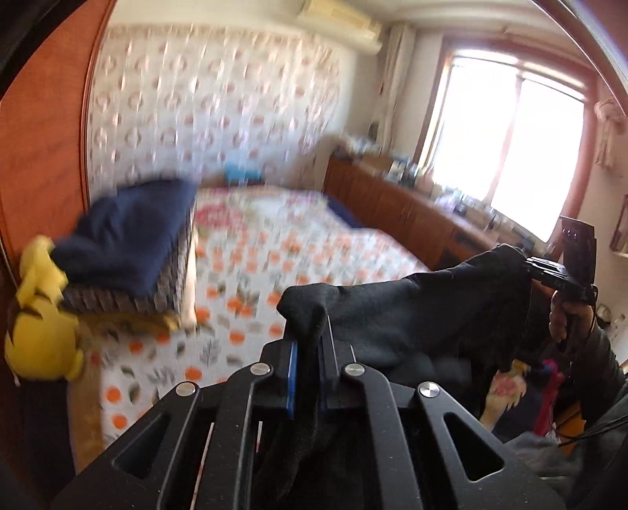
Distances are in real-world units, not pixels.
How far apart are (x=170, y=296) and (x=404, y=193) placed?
5.243 feet

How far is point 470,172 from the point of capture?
4.632 feet

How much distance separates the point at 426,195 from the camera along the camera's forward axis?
5.233ft

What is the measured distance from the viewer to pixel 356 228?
4.377 feet

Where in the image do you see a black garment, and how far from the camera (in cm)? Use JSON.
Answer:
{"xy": [412, 314], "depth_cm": 14.3}

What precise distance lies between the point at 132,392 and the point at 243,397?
22.8cm

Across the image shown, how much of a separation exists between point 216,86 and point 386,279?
1894 mm

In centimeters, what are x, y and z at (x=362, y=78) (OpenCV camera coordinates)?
(51.2, -178.9, 178.1)

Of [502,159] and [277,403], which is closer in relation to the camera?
[277,403]

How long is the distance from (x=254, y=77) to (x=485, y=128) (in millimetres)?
1805

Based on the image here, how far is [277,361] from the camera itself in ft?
0.27

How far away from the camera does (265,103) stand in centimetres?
164.9

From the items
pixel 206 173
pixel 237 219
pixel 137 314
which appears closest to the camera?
pixel 137 314

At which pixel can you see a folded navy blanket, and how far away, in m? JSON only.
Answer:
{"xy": [130, 243], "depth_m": 0.238}

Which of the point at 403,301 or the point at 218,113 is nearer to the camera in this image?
the point at 403,301

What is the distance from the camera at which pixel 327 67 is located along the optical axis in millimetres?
1606

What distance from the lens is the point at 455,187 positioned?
58.39 inches

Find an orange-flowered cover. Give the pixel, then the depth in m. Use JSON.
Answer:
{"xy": [275, 251], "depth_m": 0.471}

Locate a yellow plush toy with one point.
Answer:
(39, 334)

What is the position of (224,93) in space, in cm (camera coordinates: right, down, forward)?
(-66.7, -133.4, 146.6)

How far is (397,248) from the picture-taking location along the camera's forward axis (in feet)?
2.06
